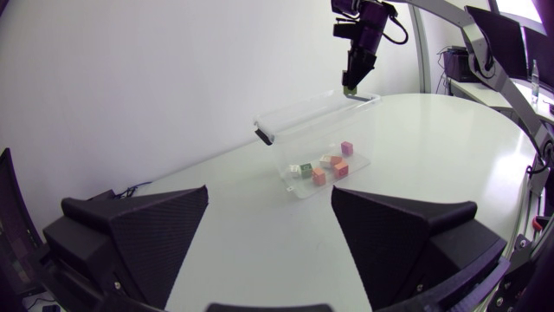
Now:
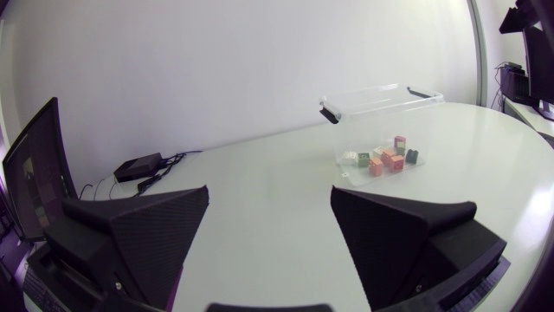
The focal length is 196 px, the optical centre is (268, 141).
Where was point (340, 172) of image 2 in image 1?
[285, 187]
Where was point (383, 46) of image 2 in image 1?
[318, 52]
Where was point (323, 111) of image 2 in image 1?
[257, 132]
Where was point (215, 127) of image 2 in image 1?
[160, 156]
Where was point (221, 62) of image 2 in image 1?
[157, 90]
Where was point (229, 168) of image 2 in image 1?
hidden
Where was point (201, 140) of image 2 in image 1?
[148, 171]
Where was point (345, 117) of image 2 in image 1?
[279, 137]
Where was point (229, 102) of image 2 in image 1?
[170, 129]
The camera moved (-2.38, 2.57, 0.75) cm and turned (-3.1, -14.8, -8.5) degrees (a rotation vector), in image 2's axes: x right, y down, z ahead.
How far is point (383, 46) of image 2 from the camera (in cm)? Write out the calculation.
Same point in image 1: (318, 52)
Lens distortion: too large to triangulate
Estimated depth: about 68.3 cm
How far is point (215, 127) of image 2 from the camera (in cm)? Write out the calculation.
Same point in image 1: (160, 156)
Lens distortion: too large to triangulate
Estimated depth: about 79.5 cm
